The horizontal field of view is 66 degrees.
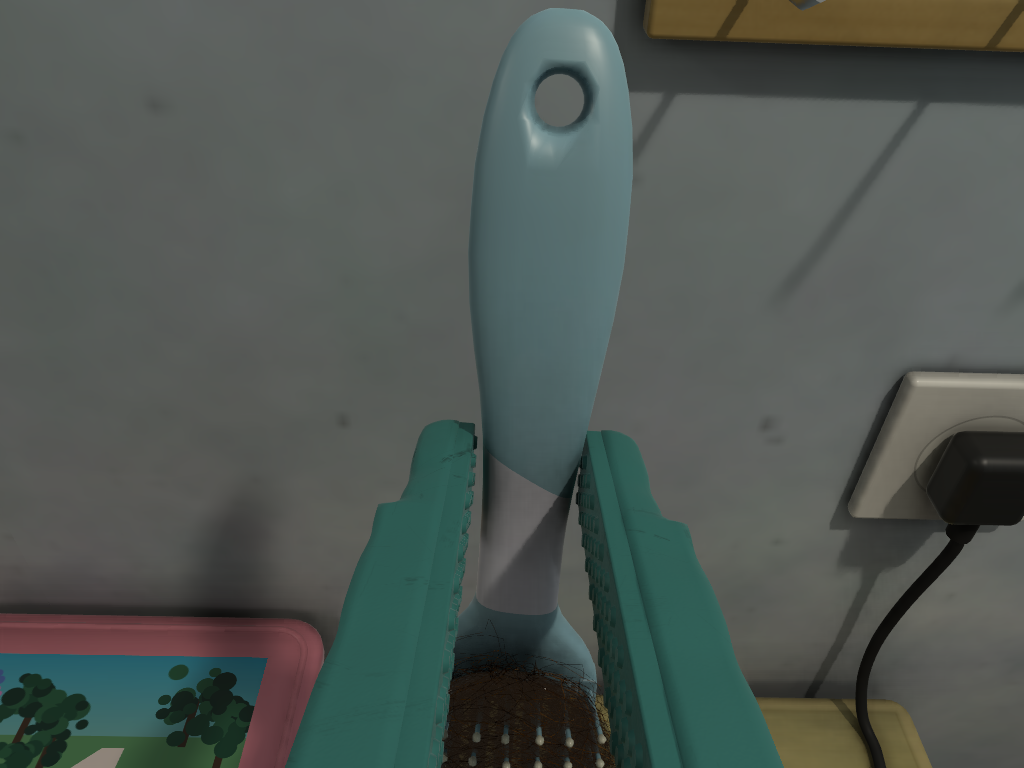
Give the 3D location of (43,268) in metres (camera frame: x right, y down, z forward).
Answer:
(-0.176, -0.044, 0.294)

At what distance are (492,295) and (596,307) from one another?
0.75 inches

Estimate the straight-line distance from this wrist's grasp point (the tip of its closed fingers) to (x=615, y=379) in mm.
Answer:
167

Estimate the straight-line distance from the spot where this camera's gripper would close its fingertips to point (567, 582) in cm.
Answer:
26.2

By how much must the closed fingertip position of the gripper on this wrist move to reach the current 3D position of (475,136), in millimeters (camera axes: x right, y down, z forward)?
(-16, -100, 96)

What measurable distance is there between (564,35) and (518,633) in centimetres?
11.9

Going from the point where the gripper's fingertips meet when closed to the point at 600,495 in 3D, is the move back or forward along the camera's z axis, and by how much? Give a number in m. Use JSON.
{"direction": "back", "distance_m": 0.031}

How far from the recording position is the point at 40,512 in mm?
378

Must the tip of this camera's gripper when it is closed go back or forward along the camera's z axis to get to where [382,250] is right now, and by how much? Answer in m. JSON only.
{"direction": "forward", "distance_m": 0.123}

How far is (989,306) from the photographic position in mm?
306

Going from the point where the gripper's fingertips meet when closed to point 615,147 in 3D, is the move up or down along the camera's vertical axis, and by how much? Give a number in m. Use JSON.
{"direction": "up", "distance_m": 0.057}

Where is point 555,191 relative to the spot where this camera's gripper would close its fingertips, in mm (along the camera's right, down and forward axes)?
(4, -50, -33)

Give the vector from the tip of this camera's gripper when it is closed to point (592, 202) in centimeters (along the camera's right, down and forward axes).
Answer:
(1.1, -4.8, -3.2)

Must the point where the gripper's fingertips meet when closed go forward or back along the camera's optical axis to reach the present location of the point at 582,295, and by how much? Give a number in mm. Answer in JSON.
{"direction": "back", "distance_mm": 26}

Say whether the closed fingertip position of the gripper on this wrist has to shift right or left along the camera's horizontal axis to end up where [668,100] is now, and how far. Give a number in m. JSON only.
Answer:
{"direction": "right", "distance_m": 0.048}

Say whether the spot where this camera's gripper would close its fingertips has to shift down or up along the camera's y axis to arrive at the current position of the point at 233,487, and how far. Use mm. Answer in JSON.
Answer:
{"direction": "down", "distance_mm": 32}

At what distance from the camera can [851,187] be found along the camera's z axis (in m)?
0.275

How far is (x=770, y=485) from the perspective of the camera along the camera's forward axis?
0.368 m

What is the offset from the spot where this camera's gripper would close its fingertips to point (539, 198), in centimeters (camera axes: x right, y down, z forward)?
(0.2, -4.9, -3.2)
